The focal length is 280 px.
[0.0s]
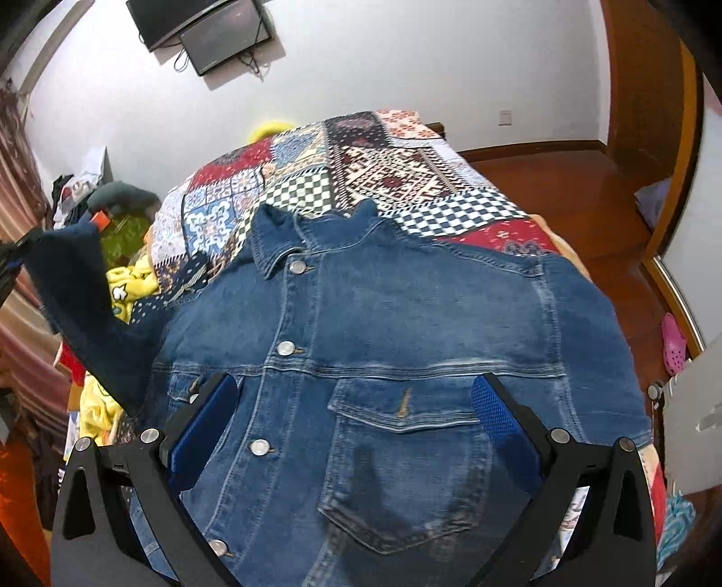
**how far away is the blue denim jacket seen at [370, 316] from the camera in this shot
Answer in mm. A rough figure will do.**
269

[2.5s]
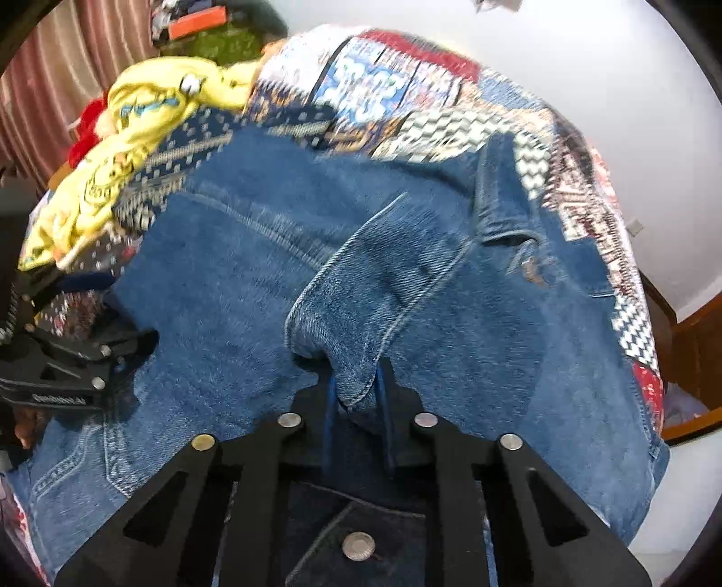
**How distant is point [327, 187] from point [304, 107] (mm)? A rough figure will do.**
254

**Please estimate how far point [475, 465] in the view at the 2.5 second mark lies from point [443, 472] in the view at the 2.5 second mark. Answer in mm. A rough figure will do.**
13

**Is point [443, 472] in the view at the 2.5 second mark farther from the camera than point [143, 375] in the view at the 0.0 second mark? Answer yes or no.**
no

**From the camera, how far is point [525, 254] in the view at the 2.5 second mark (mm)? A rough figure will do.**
170

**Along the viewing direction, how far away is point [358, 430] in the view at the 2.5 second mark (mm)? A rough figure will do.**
118

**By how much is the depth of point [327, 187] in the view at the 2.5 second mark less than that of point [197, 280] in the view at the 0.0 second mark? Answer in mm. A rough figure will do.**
321

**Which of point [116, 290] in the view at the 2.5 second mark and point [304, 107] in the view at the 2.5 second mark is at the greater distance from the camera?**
point [304, 107] in the view at the 2.5 second mark

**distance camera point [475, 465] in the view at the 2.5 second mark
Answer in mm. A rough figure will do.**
61

